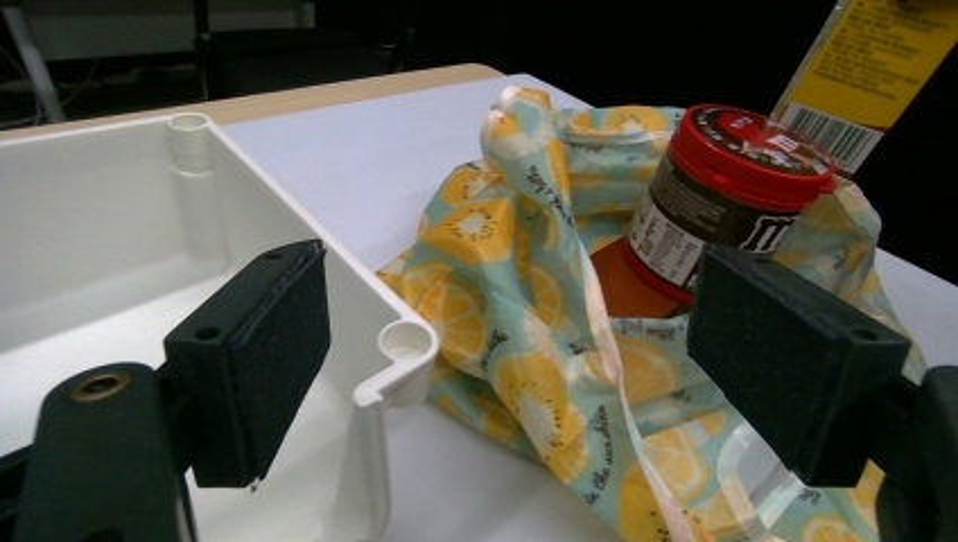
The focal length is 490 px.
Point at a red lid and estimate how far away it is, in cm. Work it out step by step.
Pixel: (737, 152)
Edge pixels: (681, 124), (819, 193)
Apparent span = sqrt((819 - 681)**2 + (193 - 124)**2) = 154 px
Real span ~ 6.1 cm
Distance = focal length * real span / apparent span = 490 * 6.1 / 154 = 19.4 cm
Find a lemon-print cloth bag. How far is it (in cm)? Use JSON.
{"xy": [577, 385], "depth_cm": 18.8}
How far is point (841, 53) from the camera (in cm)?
21.1
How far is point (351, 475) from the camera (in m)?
0.161
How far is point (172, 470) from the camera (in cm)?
5.3
